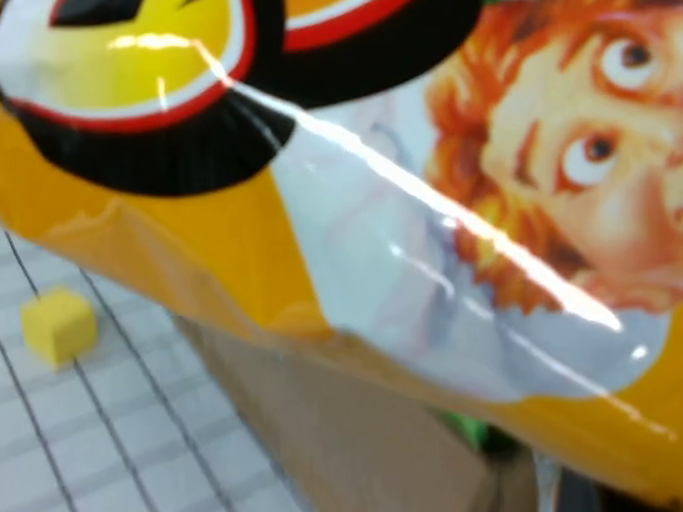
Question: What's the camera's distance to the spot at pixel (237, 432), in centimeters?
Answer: 49 centimeters

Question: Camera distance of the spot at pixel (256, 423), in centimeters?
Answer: 49 centimeters

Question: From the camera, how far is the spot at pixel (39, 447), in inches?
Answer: 18 inches

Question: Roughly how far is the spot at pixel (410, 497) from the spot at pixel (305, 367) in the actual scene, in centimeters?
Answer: 9 centimeters

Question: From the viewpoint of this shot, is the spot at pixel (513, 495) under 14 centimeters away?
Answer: no

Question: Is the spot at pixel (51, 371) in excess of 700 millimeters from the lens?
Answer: no

